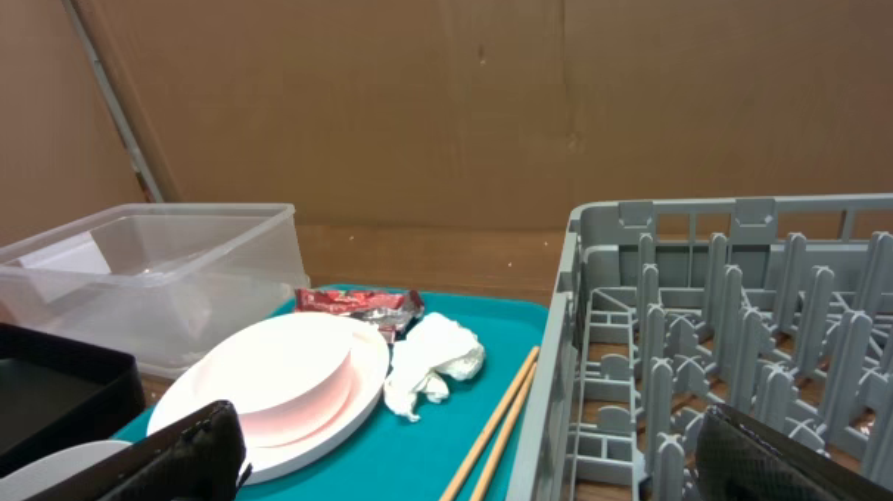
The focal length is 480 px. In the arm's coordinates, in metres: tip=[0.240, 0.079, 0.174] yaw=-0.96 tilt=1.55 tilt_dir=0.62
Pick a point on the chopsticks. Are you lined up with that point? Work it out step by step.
Chopsticks: at (488, 435)
Spot straight below the gripper: below the image
Offset right in the image ≈ -0.010 m
Offset up in the image ≈ 0.171 m
Image right, in the arm's axes = (cos(yaw), sin(yaw)) = (cos(-0.96), sin(-0.96)) = (0.574, -0.819)
Image up, in the arm's axes = (-sin(yaw), cos(yaw)) = (0.819, 0.574)
Move = offset right × image right + offset up × image up = -0.010 × (0.574, -0.819) + 0.171 × (0.819, 0.574) = (0.134, 0.106) m
Target = tip + move = (0.240, 0.079) + (0.134, 0.106) = (0.374, 0.185) m
Length of the move = √(0.134² + 0.106²) = 0.171 m
Lined up (within 0.02 m)? 0.171 ≥ 0.02, so no
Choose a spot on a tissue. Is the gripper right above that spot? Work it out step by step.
Tissue: at (435, 363)
Spot straight below the gripper: below the image
Offset right in the image ≈ -0.046 m
Offset up in the image ≈ 0.220 m
Image right, in the arm's axes = (cos(yaw), sin(yaw)) = (cos(-0.96), sin(-0.96)) = (0.574, -0.819)
Image up, in the arm's axes = (-sin(yaw), cos(yaw)) = (0.819, 0.574)
Move = offset right × image right + offset up × image up = -0.046 × (0.574, -0.819) + 0.220 × (0.819, 0.574) = (0.154, 0.164) m
Target = tip + move = (0.240, 0.079) + (0.154, 0.164) = (0.394, 0.243) m
Length of the move = √(0.154² + 0.164²) = 0.225 m
Lined up (within 0.02 m)? 0.225 ≥ 0.02, so no
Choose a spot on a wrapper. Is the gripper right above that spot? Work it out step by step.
Wrapper: at (355, 302)
Spot straight below the gripper: below the image
Offset right in the image ≈ -0.135 m
Offset up in the image ≈ 0.335 m
Image right, in the arm's axes = (cos(yaw), sin(yaw)) = (cos(-0.96), sin(-0.96)) = (0.574, -0.819)
Image up, in the arm's axes = (-sin(yaw), cos(yaw)) = (0.819, 0.574)
Move = offset right × image right + offset up × image up = -0.135 × (0.574, -0.819) + 0.335 × (0.819, 0.574) = (0.197, 0.303) m
Target = tip + move = (0.240, 0.079) + (0.197, 0.303) = (0.437, 0.382) m
Length of the move = √(0.197² + 0.303²) = 0.361 m
Lined up (within 0.02 m)? 0.361 ≥ 0.02, so no
